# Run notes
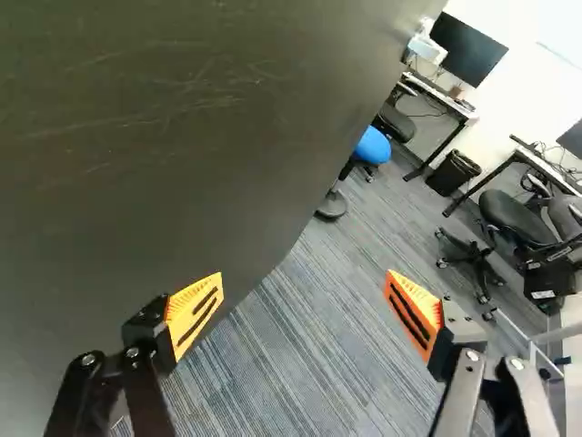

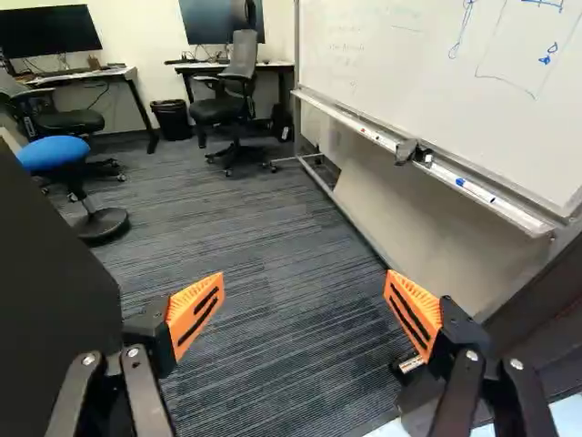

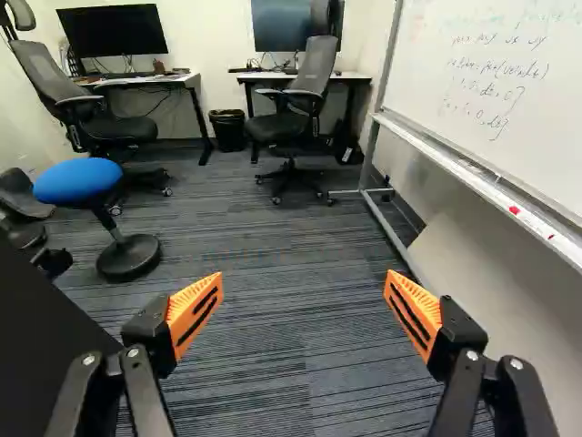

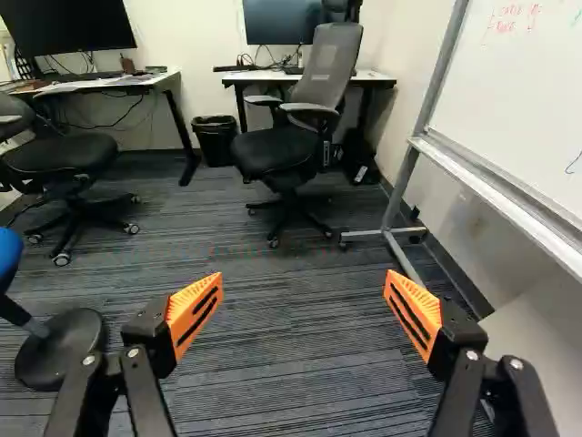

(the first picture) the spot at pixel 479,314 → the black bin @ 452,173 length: 1.6 m
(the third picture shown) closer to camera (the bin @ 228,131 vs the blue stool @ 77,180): The blue stool
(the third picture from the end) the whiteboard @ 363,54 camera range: 1.0 m
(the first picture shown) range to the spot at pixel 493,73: 2.0 m
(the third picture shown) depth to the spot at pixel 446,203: 1.1 m
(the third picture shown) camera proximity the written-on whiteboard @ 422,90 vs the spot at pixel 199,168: The written-on whiteboard @ 422,90
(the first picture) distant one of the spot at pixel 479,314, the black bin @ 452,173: The black bin @ 452,173
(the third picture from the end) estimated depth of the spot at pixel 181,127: 2.7 m
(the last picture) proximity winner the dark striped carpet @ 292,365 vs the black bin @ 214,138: The dark striped carpet
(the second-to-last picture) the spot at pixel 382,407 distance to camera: 0.8 m
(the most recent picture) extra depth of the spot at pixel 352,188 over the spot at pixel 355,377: 1.0 m
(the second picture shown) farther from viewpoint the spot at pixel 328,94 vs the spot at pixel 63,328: The spot at pixel 328,94
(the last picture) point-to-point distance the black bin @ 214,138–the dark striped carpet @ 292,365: 1.9 m
